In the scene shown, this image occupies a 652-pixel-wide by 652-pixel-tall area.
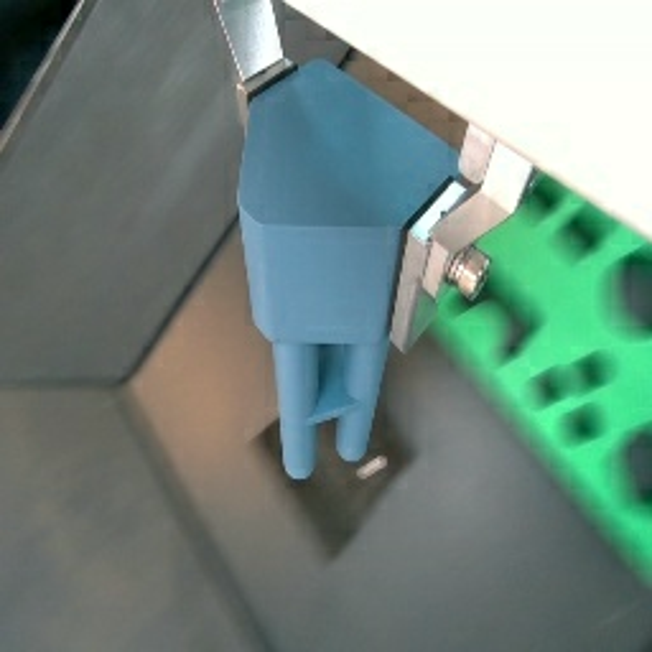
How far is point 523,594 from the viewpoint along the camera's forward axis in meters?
0.354

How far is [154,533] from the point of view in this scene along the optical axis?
1.436ft

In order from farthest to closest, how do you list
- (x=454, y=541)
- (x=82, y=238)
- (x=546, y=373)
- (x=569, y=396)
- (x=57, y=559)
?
1. (x=82, y=238)
2. (x=57, y=559)
3. (x=454, y=541)
4. (x=546, y=373)
5. (x=569, y=396)

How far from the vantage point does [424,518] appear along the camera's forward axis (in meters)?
0.385

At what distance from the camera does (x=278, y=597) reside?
16.68 inches

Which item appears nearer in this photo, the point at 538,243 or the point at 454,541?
the point at 538,243

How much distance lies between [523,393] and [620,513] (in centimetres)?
9.2

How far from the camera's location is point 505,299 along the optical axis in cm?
37.4

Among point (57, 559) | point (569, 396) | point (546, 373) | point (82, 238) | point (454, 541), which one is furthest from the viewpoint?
point (82, 238)

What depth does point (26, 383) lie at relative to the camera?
0.477 metres

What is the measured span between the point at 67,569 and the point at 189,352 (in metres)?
0.207

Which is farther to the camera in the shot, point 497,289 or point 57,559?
point 57,559

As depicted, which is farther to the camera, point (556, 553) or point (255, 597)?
point (255, 597)

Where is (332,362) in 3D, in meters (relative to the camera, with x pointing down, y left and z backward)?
(0.014, -0.007, -0.199)

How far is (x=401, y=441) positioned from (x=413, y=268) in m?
0.309

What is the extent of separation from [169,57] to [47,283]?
0.770 ft

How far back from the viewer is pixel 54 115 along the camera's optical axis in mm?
399

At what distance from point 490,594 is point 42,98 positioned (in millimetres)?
561

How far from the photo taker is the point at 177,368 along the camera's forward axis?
0.486 metres

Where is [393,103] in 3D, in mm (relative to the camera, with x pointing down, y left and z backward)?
(-182, -82, -429)

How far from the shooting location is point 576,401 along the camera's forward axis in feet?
1.022

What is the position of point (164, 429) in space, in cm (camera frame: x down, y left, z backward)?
(9.5, 18.9, -48.5)

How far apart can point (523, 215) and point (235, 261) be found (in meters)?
0.305
